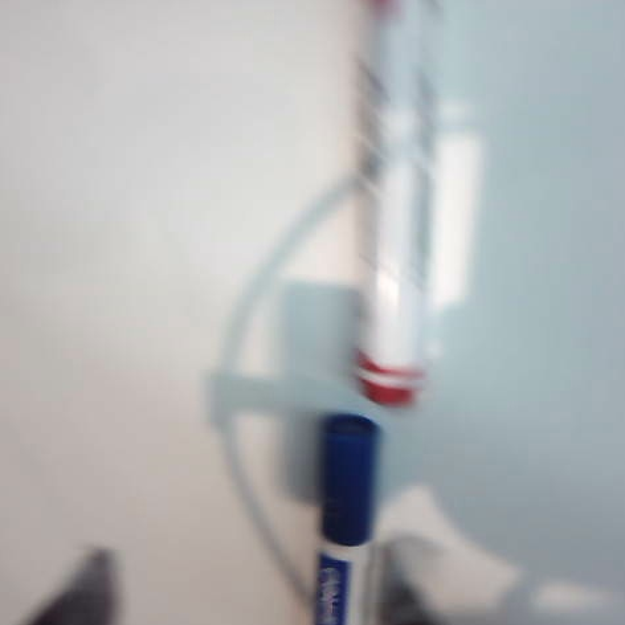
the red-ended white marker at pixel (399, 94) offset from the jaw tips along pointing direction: 67 millimeters
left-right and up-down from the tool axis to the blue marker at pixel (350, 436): 20 millimeters to the right and 21 millimeters down
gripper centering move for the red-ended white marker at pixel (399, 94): 27 millimeters to the right and 56 millimeters up
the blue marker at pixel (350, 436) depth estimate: 148 millimeters
